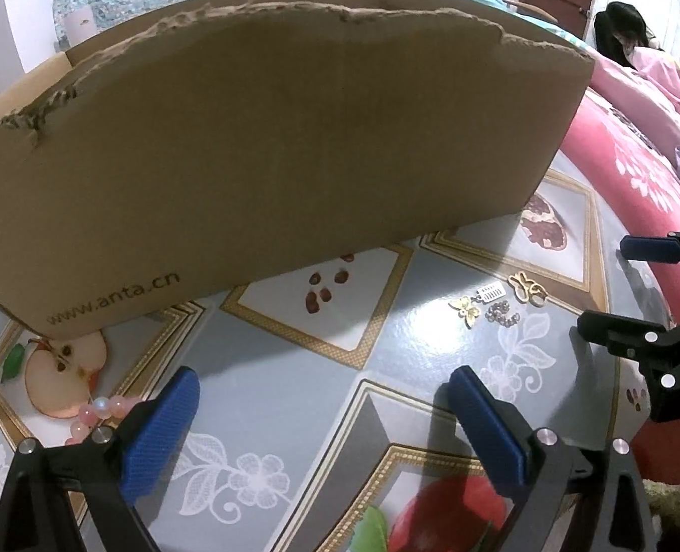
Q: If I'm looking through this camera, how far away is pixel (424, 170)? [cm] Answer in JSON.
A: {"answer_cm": 11.4}
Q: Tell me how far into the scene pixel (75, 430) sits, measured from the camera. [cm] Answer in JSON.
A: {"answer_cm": 8.9}
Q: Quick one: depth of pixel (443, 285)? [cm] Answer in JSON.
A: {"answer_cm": 14.1}
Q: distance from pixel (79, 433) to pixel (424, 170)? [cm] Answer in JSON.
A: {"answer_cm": 19.1}
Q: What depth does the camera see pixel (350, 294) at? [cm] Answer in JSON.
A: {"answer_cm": 13.6}
